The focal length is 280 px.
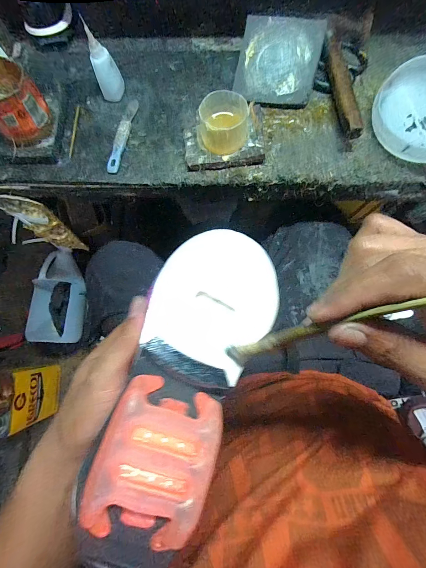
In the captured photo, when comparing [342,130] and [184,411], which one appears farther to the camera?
[342,130]

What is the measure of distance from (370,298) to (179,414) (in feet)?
0.45

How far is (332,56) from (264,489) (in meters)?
0.55

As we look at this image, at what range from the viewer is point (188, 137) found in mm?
424

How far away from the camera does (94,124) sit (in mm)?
448

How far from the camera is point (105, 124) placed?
17.61 inches

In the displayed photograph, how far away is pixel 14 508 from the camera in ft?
0.68

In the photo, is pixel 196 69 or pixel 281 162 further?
pixel 196 69

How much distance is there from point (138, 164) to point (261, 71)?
23.5cm

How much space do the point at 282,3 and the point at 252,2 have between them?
0.157 ft

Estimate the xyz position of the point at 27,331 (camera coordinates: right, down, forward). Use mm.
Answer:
(-540, 138, 817)

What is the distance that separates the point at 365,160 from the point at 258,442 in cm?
40.3

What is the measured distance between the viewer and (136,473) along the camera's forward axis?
0.17 metres

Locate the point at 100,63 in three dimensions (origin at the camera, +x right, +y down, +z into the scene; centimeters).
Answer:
(-16.6, -32.4, 40.3)

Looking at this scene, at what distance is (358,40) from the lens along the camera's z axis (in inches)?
16.82

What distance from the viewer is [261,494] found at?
0.24m

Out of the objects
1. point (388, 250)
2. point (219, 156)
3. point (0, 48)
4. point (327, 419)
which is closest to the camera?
point (388, 250)

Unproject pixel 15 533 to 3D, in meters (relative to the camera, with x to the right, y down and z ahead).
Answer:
(-0.144, 0.182, 0.208)

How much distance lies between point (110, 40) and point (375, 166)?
497 mm

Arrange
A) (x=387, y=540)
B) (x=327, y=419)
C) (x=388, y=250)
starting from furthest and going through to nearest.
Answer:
(x=327, y=419), (x=387, y=540), (x=388, y=250)

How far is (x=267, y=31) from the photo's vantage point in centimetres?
40.9

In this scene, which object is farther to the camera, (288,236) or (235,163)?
(288,236)

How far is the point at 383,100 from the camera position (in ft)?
1.34
